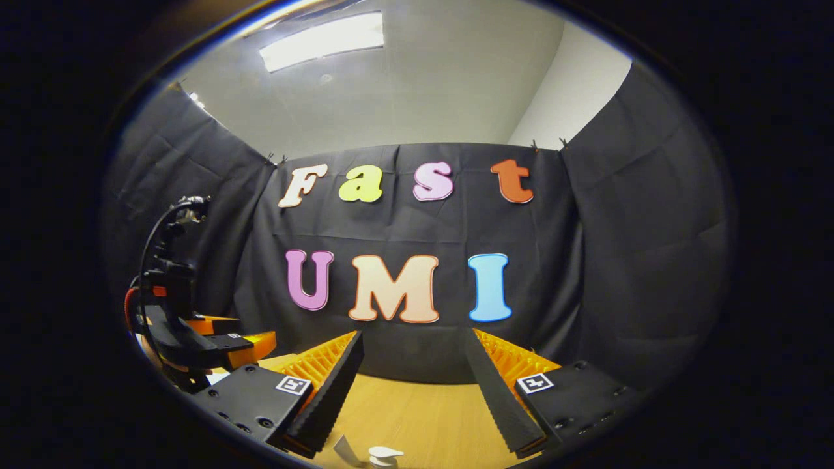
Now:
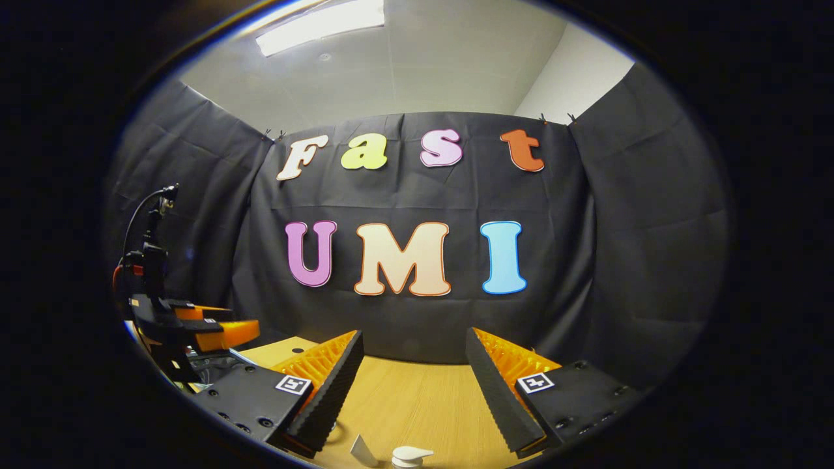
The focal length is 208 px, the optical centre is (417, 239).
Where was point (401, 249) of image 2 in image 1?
[393, 280]
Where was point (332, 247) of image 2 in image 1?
[329, 276]
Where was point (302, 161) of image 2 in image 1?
[302, 190]
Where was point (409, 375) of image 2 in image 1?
[399, 395]
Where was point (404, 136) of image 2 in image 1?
[398, 169]
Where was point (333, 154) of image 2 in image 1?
[331, 185]
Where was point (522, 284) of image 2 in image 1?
[508, 312]
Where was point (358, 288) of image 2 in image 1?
[352, 313]
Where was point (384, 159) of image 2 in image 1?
[379, 192]
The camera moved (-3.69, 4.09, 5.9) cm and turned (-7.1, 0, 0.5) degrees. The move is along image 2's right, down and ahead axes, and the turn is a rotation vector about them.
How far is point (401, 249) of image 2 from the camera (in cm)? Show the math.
Same point in image 1: (393, 280)
Lens distortion: small
Corrected for the turn = (393, 280) rotated by (7.1, 0, -0.5) degrees = (394, 254)
Disparity in x = 394 − 401 = -7 px, too small to triangulate
Depth by eye ≈ 80.2 cm
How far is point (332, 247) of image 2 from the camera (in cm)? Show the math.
Same point in image 1: (329, 276)
Lens distortion: small
Corrected for the turn = (329, 276) rotated by (7.1, 0, -0.5) degrees = (330, 251)
Disparity in y = 251 − 247 = 4 px, too small to triangulate
Depth by eye ≈ 83.0 cm
